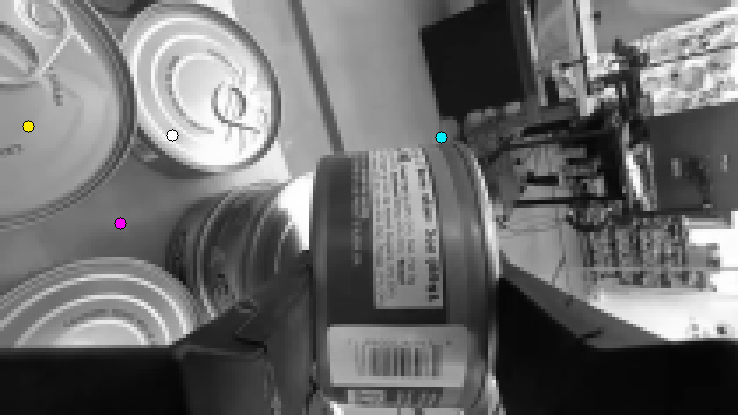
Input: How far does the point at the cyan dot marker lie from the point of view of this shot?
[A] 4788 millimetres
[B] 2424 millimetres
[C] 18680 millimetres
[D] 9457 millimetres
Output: [B] 2424 millimetres
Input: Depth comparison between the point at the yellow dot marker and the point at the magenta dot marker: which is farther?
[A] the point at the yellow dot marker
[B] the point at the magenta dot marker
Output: [B] the point at the magenta dot marker
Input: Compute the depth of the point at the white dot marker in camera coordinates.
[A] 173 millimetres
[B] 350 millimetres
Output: [A] 173 millimetres
